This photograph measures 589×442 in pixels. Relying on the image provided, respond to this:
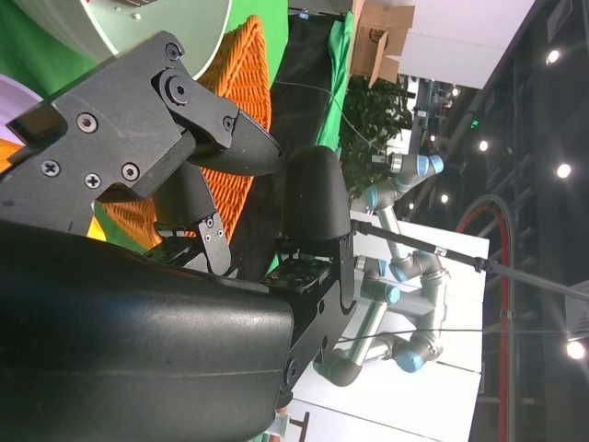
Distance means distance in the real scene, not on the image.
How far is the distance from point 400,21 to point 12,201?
2.405 m

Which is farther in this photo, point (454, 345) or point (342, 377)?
point (454, 345)

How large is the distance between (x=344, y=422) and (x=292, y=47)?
1669mm

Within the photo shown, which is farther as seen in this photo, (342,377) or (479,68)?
(479,68)

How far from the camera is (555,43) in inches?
142.38

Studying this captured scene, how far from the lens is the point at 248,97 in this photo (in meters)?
0.489

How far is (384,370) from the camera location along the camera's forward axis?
1784 millimetres

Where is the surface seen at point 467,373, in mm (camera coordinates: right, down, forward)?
(826, 753, 1739)

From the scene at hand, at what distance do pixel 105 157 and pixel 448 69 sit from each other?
9.265 feet

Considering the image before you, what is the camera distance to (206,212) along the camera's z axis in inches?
6.51

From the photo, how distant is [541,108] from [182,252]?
463.9cm

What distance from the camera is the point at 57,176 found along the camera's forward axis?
0.076m

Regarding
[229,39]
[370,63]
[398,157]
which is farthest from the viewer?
[370,63]

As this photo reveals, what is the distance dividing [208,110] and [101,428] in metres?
0.090

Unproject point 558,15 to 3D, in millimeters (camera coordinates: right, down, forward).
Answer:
(2652, -2095, 3621)

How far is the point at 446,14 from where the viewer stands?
6.939 ft

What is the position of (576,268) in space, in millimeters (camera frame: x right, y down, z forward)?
(2332, 406, 2965)

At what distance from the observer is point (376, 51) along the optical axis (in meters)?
2.114

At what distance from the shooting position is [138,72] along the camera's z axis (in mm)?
93

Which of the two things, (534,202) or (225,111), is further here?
(534,202)

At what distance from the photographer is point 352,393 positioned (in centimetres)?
176.4

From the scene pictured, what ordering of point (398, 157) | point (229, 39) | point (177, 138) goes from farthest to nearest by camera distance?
1. point (398, 157)
2. point (229, 39)
3. point (177, 138)

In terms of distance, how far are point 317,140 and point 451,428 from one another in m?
1.528
